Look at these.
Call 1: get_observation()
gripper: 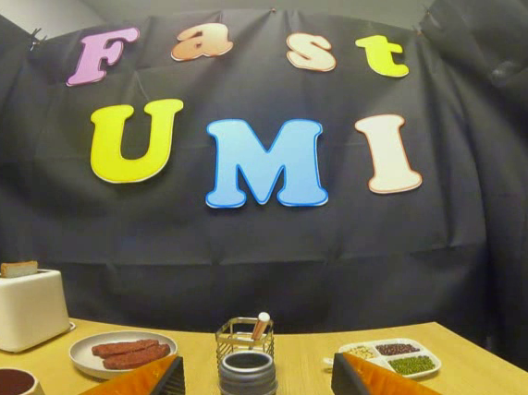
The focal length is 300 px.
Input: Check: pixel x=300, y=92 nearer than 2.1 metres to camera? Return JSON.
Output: {"value": true}
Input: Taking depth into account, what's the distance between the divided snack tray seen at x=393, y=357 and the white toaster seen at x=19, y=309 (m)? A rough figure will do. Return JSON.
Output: {"value_m": 0.69}
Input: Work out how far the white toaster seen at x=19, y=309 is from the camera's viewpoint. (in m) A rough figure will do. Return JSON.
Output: {"value_m": 0.40}
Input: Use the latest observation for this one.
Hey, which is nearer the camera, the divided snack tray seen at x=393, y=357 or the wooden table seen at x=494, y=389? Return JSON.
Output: {"value": "wooden table"}
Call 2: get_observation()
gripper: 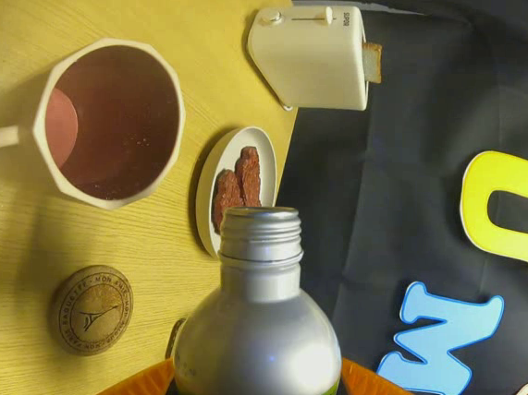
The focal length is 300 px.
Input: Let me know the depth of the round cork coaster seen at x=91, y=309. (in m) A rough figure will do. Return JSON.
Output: {"value_m": 0.21}
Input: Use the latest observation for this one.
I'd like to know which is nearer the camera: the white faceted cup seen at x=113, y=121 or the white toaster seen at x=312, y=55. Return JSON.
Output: {"value": "white faceted cup"}
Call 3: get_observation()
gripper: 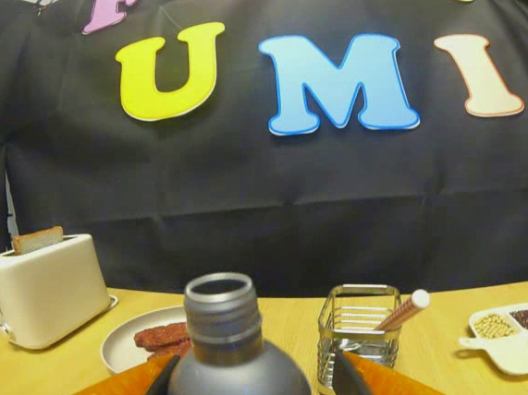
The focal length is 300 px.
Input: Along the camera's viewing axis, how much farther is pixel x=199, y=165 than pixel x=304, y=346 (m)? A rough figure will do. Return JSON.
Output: {"value_m": 0.36}
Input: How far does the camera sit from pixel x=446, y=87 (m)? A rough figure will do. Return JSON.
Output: {"value_m": 0.54}
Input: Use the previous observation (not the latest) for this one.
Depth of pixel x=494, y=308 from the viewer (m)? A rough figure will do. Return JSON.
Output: {"value_m": 0.53}
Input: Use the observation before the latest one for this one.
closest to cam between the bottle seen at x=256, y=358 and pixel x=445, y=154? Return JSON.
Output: {"value": "bottle seen at x=256, y=358"}
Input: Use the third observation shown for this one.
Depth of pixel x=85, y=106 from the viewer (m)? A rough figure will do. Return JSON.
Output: {"value_m": 0.74}
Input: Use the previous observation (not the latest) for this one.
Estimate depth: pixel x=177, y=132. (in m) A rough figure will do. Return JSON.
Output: {"value_m": 0.14}
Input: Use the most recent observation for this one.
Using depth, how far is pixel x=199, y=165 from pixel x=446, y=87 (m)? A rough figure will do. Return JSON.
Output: {"value_m": 0.59}
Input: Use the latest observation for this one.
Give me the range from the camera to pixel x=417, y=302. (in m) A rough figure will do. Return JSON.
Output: {"value_m": 0.16}
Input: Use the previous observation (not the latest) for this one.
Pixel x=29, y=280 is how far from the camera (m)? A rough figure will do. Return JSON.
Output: {"value_m": 0.16}
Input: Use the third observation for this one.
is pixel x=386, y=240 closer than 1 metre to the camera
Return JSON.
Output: {"value": true}
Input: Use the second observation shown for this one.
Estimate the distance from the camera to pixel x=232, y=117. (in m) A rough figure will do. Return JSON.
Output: {"value_m": 0.40}
